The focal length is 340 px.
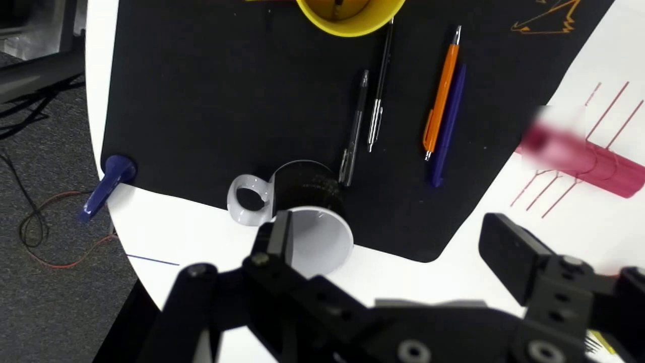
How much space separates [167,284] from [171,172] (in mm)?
174

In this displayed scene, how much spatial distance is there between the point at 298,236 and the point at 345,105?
0.510 feet

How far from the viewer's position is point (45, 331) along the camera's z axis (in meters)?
1.517

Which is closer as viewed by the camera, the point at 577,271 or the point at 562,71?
the point at 577,271

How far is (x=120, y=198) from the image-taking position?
0.397 metres

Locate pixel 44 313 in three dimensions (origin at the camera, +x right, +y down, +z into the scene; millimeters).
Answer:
(-1160, 562, 1467)

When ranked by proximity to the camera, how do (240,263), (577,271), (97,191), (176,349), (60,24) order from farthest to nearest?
(60,24) → (240,263) → (97,191) → (577,271) → (176,349)

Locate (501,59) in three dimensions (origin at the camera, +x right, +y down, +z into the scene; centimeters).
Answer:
(18.6, -12.3, 34.9)

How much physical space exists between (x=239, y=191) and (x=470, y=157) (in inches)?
10.69

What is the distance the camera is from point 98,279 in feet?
4.588

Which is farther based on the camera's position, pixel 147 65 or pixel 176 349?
pixel 147 65

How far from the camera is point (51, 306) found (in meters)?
1.451

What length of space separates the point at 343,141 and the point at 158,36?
0.679 feet

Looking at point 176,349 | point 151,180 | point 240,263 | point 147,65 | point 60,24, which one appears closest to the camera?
point 176,349

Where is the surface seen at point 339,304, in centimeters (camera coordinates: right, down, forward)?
(0.6, 3.2, 8.8)

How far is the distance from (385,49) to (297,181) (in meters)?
0.153

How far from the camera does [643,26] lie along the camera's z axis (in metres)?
0.346

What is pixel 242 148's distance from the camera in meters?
0.377

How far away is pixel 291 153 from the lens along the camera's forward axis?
0.383m

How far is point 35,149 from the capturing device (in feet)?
3.668

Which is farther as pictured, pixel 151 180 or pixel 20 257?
pixel 20 257

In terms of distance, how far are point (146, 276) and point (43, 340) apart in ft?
5.206

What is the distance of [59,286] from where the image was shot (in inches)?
55.22
